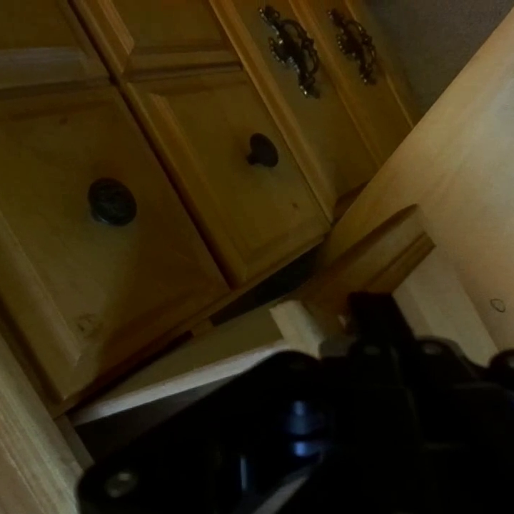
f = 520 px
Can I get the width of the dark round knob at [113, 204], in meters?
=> 0.028
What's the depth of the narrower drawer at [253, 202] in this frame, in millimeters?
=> 427
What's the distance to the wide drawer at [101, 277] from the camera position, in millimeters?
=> 310
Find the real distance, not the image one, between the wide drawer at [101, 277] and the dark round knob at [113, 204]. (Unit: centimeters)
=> 4.4
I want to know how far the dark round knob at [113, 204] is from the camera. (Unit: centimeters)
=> 31.1
